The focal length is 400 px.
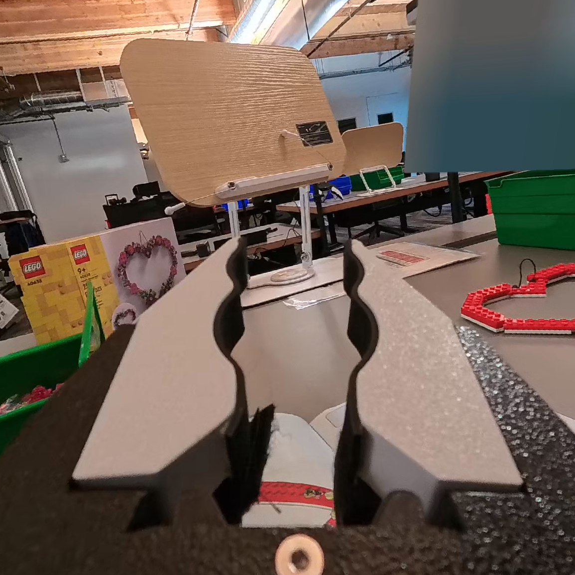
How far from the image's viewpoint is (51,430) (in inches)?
2.78

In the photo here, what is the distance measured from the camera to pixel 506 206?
59.4cm

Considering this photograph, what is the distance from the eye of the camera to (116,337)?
0.298 ft

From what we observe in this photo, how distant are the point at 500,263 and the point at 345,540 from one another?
567 millimetres

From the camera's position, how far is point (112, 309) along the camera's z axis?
49.8 centimetres

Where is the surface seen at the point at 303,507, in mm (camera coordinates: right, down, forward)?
(8, 101, 185)

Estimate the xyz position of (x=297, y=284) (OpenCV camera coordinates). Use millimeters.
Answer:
(19, -6, 624)

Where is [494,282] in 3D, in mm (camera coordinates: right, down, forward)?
(249, -7, 475)

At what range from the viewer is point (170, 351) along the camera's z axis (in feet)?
0.285

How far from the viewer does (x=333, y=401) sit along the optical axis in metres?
0.300

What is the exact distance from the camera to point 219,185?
552 mm

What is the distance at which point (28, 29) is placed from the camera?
4.721 m

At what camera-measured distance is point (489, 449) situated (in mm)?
67
